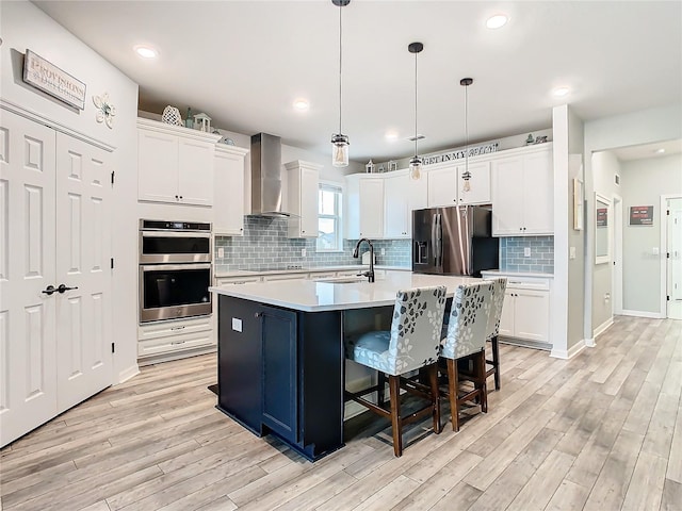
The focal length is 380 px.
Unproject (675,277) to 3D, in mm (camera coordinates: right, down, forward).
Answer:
(5450, 356, 6172)

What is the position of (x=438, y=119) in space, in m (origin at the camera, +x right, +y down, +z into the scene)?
(1.16, -1.62, 4.51)

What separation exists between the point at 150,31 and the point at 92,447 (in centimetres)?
274

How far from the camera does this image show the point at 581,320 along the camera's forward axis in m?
4.54

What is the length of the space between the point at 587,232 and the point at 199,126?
4727mm

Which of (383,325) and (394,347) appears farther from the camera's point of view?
(383,325)

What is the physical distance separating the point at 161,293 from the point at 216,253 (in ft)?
3.63

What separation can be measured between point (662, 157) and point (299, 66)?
637cm

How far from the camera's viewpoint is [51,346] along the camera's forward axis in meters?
2.55

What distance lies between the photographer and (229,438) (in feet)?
7.78

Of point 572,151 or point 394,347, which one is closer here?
point 394,347

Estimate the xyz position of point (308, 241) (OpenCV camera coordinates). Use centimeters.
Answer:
(-51, -22, 589)

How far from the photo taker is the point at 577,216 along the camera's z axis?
14.1ft

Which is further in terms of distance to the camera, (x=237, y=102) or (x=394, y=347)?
(x=237, y=102)

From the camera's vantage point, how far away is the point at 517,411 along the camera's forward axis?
9.08 ft

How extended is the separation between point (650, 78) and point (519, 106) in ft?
3.61

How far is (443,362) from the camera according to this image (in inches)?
126

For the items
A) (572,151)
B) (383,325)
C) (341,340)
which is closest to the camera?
(341,340)

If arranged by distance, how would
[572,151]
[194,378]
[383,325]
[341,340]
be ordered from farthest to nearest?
1. [572,151]
2. [194,378]
3. [383,325]
4. [341,340]

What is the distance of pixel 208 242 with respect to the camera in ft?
13.3

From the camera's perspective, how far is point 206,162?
411cm

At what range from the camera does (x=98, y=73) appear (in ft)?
9.72

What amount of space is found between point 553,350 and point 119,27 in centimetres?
493
